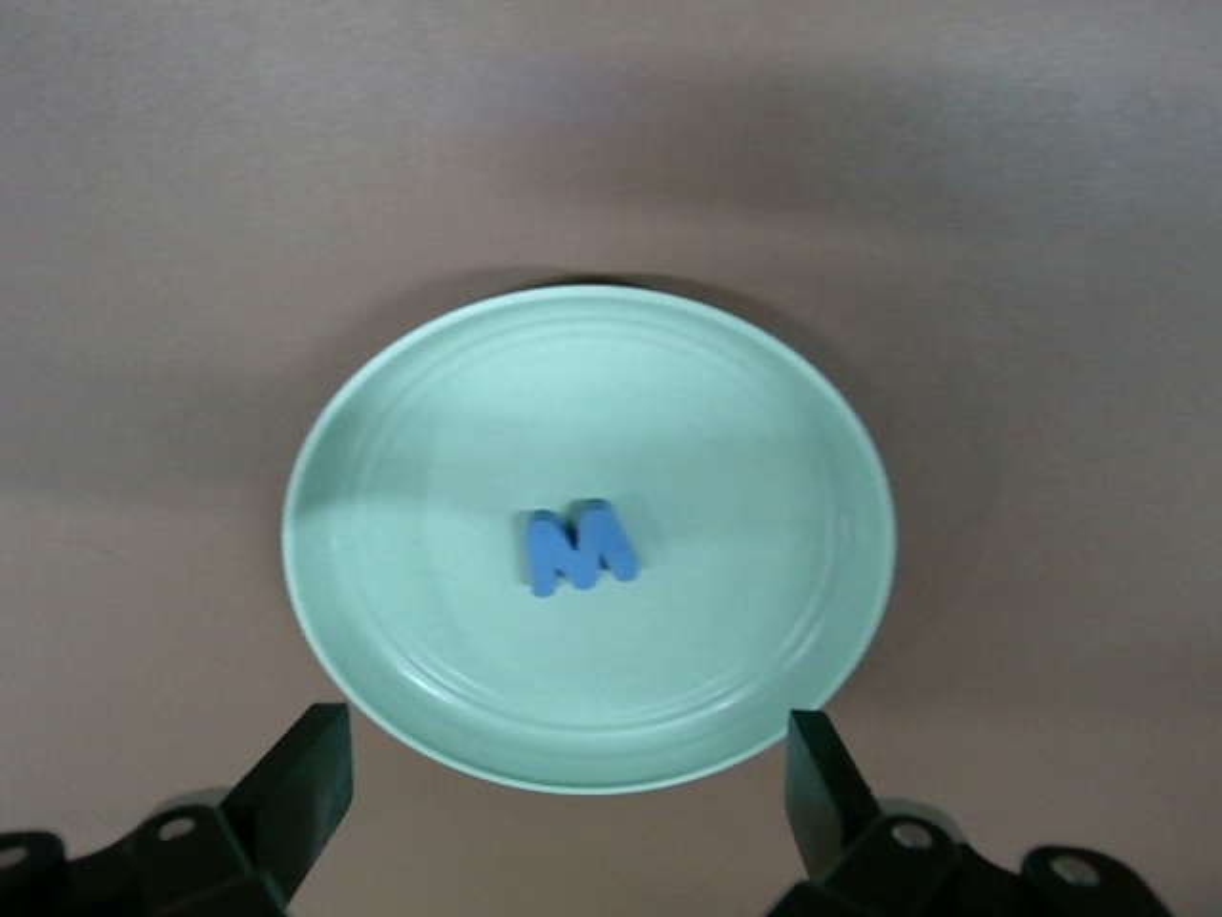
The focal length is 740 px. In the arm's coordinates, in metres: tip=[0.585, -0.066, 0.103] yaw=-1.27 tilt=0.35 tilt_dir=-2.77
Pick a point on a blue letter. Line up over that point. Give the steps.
Blue letter: pixel (600, 545)
Where the gripper would land: (577, 526)
Gap right in the picture ≈ 0.007 m
Gap up in the picture ≈ -0.006 m
Picture right, in the arm's axes = (cos(yaw), sin(yaw)) = (cos(-1.27), sin(-1.27)) = (0.296, -0.955)
Picture up, in the arm's axes = (-sin(yaw), cos(yaw)) = (0.955, 0.296)
Move = gap right · picture right + gap up · picture up = 0.007 · (0.296, -0.955) + (-0.006) · (0.955, 0.296) = (-0.004, -0.008) m
Goal = tip + move = (0.585, -0.066) + (-0.004, -0.008) = (0.581, -0.074) m
Distance to move = √((-0.004)² + (-0.008)²) = 0.009 m
Lined up before moving (within 0.02 m)? 0.009 < 0.02, so yes
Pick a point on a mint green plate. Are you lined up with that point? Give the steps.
Mint green plate: pixel (554, 396)
Where the gripper would land: (577, 526)
Gap right in the picture ≈ -0.006 m
Gap up in the picture ≈ 0.046 m
Picture right, in the arm's axes = (cos(yaw), sin(yaw)) = (cos(-1.27), sin(-1.27)) = (0.296, -0.955)
Picture up, in the arm's axes = (-sin(yaw), cos(yaw)) = (0.955, 0.296)
Move = gap right · picture right + gap up · picture up = -0.006 · (0.296, -0.955) + 0.046 · (0.955, 0.296) = (0.042, 0.019) m
Goal = tip + move = (0.585, -0.066) + (0.042, 0.019) = (0.627, -0.047) m
Distance to move = √(0.042² + 0.019²) = 0.046 m
Lined up (within 0.02 m)? 0.046 ≥ 0.02, so no
